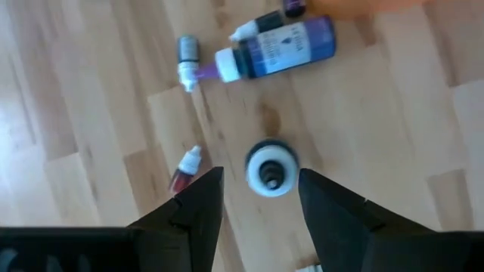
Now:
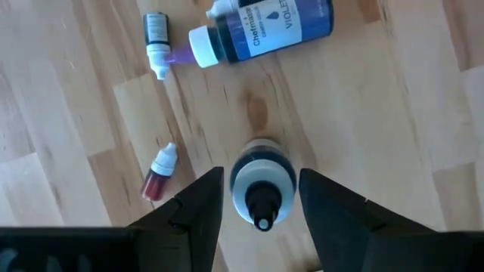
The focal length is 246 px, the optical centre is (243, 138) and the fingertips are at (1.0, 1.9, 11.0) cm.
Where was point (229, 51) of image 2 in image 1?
[249, 69]
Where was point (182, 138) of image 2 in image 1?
[205, 142]
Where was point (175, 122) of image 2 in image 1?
[199, 127]
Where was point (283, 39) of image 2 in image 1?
[295, 59]
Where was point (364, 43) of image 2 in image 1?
[364, 63]
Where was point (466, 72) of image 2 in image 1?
[454, 89]
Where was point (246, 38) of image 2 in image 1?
[263, 58]
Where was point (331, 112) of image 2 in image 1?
[335, 121]
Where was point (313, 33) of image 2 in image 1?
[320, 55]
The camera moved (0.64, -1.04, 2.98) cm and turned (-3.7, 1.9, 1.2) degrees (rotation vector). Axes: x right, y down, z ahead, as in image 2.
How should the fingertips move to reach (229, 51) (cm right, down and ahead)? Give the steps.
Match in image 1: (249, 69)
Lens distortion: small
With the camera's turn undone = (249, 69) rotated by (3.7, -1.9, -1.2) degrees = (239, 52)
Parallax in x = 239 - 229 = 10 px
Pixels from centre = 239 - 243 = -4 px
Depth = (focal length * move right - pixels from centre * move ahead) / parallax = (246 * 0.64 - (-4) * 2.98) / 10 = (157.44 - (-11.92)) / 10 = 169.36 / 10 = 16.9 cm
Right of the camera = (x - centre x) * depth / focal length = (229 - 243) * 16.9 / 246 = -1.0 cm
Down from the camera = (y - centre y) * depth / focal length = (51 - 138) * 16.9 / 246 = -6.0 cm
Offset = (right, down, depth) - fingertips = (-1.0, -6.0, 16.9) - (1.0, 1.9, 11.0) = (-2.0, -7.9, 5.9) cm
Between the fingers? no
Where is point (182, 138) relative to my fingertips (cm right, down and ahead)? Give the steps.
Match in image 1: (205, 142)
Lens distortion: small
With the camera's turn undone = (205, 142) rotated by (3.7, -1.9, -1.2) degrees = (196, 127)
Parallax in x = 196 - 182 = 14 px
Pixels from centre = 196 - 243 = -47 px
Depth = (focal length * move right - pixels from centre * move ahead) / parallax = (246 * 0.64 - (-47) * 2.98) / 14 = (157.44 - (-140.06)) / 14 = 297.5 / 14 = 21.2 cm
Right of the camera = (x - centre x) * depth / focal length = (182 - 243) * 21.2 / 246 = -5.3 cm
Down from the camera = (y - centre y) * depth / focal length = (138 - 138) * 21.2 / 246 = 0.0 cm
Offset = (right, down, depth) - fingertips = (-5.3, 0.0, 21.2) - (1.0, 1.9, 11.0) = (-6.3, -1.9, 10.2) cm
Between the fingers? no
